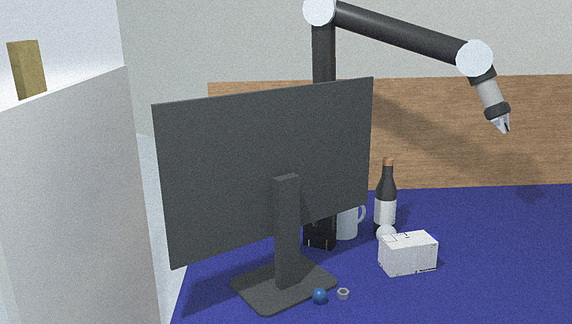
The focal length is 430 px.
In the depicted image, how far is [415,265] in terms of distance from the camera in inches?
41.77

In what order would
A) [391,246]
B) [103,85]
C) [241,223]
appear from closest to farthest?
[241,223] → [391,246] → [103,85]

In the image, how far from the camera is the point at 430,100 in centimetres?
174.6

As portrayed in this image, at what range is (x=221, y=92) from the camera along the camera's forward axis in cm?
169.5

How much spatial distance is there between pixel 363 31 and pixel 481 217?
2.241 feet

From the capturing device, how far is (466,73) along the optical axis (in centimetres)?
115.8

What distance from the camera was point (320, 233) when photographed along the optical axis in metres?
1.171

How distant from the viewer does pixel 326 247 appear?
1.177 metres

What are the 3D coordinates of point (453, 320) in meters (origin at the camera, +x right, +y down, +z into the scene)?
(0.350, 0.332, 0.903)

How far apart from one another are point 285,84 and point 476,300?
3.436 feet

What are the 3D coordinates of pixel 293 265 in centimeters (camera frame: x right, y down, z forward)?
(1.6, 23.8, 99.5)

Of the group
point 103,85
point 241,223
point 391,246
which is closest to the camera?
point 241,223

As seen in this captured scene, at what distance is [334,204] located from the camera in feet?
3.476

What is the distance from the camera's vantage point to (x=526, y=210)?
1396mm

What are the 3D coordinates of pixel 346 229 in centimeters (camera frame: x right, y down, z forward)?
(17.1, 19.2, 122.2)

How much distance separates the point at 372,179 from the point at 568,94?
0.862m

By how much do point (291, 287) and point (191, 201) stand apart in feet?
1.112

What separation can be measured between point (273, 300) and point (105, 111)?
2.286 ft

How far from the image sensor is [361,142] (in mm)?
1058

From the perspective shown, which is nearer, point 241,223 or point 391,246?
point 241,223

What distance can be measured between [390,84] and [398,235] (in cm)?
80.7

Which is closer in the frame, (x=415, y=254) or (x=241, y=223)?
(x=241, y=223)
